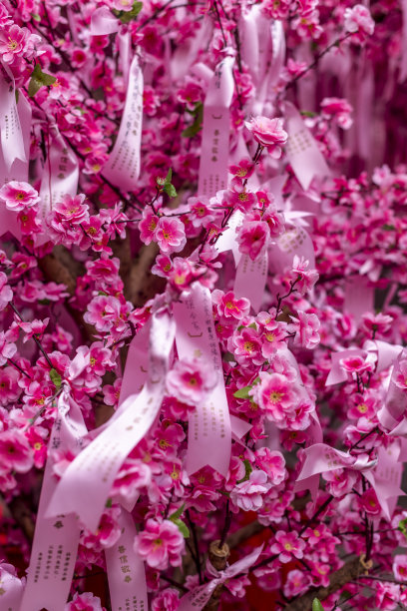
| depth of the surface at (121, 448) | 65.7 cm. |
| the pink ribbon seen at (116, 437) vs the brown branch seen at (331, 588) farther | The brown branch. |
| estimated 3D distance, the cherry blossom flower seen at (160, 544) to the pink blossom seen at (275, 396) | 14.8 cm. |
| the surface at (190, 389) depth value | 66.4 cm. |
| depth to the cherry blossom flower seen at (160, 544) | 67.5 cm. |
